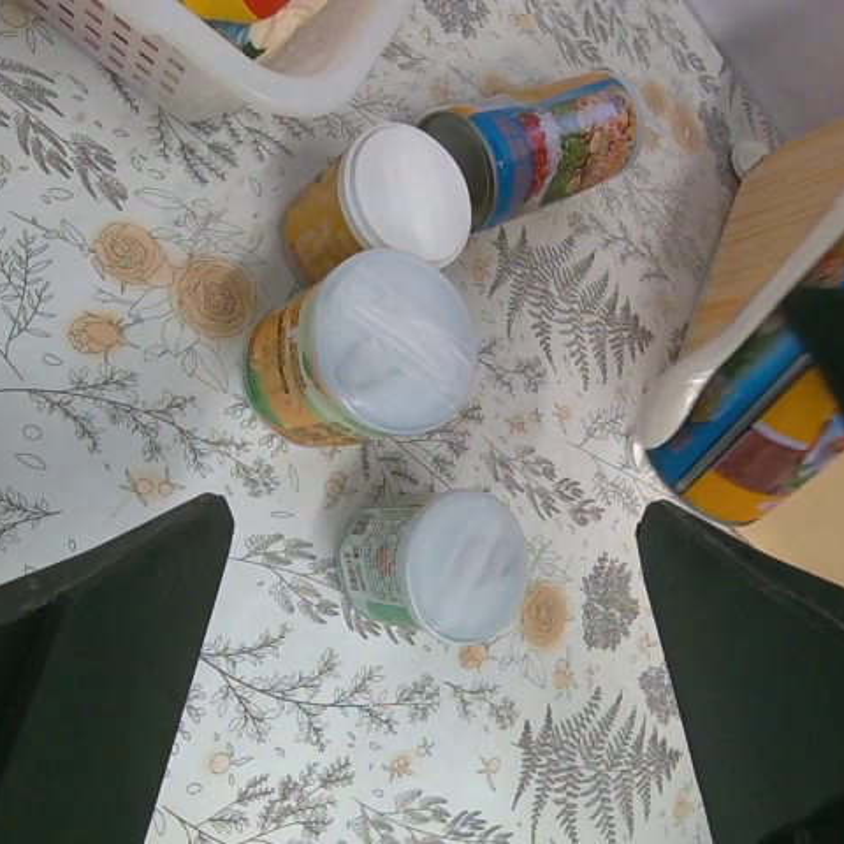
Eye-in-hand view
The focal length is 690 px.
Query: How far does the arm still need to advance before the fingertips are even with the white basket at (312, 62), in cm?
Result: 18.9 cm
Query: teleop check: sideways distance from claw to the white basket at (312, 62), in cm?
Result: 4.5 cm to the left
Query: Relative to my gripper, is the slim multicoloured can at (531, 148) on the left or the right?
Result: Right
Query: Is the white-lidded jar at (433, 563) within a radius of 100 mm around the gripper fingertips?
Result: No
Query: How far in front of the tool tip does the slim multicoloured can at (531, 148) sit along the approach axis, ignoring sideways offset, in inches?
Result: 10.2 in
